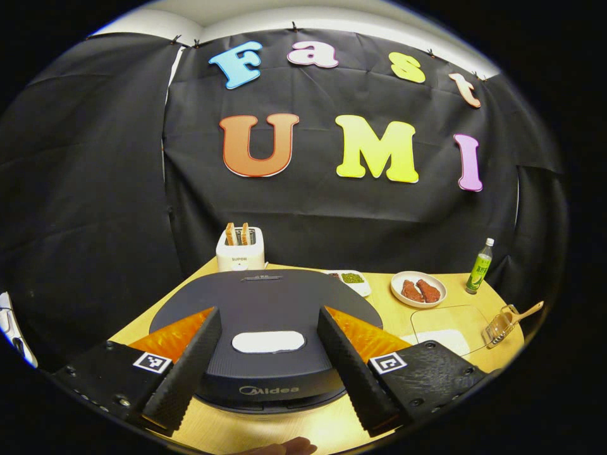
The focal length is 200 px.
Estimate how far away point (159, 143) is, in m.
0.690
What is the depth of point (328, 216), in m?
0.751
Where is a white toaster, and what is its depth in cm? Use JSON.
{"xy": [240, 249], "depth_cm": 45.2}
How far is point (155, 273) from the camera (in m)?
0.773
